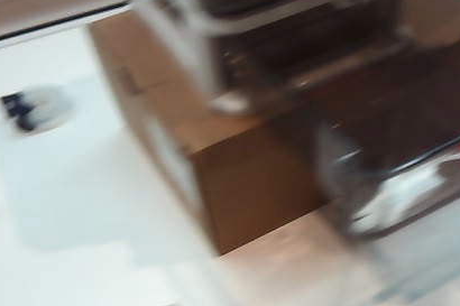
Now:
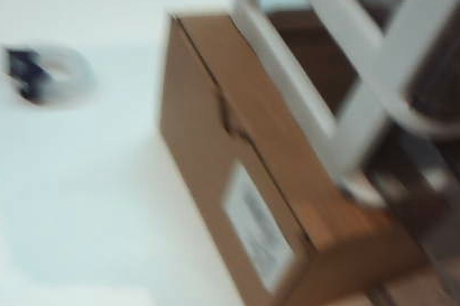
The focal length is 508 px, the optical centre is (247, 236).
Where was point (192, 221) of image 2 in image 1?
[159, 185]
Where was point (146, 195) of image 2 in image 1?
[121, 175]
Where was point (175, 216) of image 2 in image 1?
[145, 185]
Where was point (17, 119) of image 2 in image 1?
[19, 143]
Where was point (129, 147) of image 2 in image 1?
[107, 143]
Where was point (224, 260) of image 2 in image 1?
[186, 208]
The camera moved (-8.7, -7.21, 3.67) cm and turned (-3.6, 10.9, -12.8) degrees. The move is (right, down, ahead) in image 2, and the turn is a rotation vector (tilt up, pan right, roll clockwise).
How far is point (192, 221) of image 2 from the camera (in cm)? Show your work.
In image 1: (159, 185)
Lens distortion: small
Without the rotation = (159, 185) rotated by (3.6, -10.9, 12.8) degrees = (73, 119)
Shift in x = 73 - 192 = -119 px
Pixels from centre = 73 - 247 = -174 px
Depth = (focal length · move right - pixels from centre · move ahead) / shift = (508 · (-8.7) - (-174) · 3.67) / (-119) = (-4419.6 - (-638.58)) / (-119) = -3781.02 / (-119) = 31.8 cm
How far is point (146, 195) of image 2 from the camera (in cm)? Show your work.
In image 1: (121, 175)
Lens distortion: small
Without the rotation = (121, 175) rotated by (3.6, -10.9, 12.8) degrees = (33, 97)
Shift in x = 33 - 146 = -113 px
Pixels from centre = 33 - 247 = -214 px
Depth = (focal length · move right - pixels from centre · move ahead) / shift = (508 · (-8.7) - (-214) · 3.67) / (-113) = (-4419.6 - (-785.38)) / (-113) = -3634.22 / (-113) = 32.2 cm
